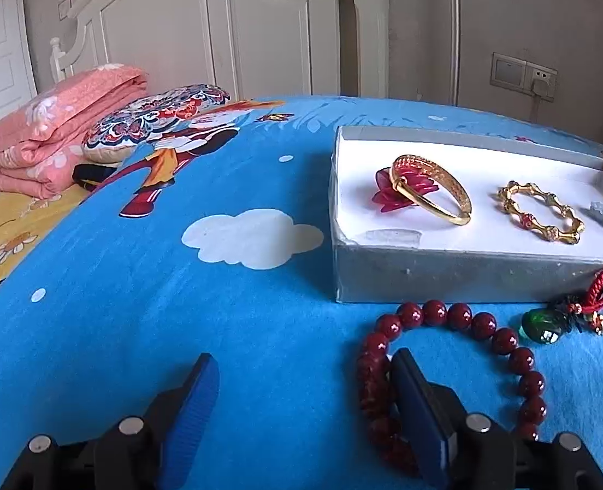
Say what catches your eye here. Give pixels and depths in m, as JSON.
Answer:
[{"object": "bed", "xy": [251, 331], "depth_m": 0.144}]

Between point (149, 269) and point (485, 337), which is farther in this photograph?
point (149, 269)

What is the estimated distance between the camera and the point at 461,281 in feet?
0.451

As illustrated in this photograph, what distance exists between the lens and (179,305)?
160mm

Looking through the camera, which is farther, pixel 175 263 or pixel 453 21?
pixel 453 21

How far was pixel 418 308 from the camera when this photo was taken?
0.456 ft

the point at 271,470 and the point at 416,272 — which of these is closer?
the point at 271,470

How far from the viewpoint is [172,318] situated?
0.502 feet

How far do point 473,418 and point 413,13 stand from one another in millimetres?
896

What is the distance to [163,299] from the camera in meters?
0.164

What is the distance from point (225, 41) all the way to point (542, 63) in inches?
34.22

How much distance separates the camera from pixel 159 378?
0.410 feet

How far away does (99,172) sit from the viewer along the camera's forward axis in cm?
63.5

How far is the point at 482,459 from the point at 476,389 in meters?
0.061

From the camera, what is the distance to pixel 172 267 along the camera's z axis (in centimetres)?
18.5

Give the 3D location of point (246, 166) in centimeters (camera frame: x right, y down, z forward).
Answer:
(-4.9, -7.1, 29.4)

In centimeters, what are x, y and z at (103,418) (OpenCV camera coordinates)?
(-8.3, 7.0, 10.8)

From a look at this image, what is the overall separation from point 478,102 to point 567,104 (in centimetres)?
25.2
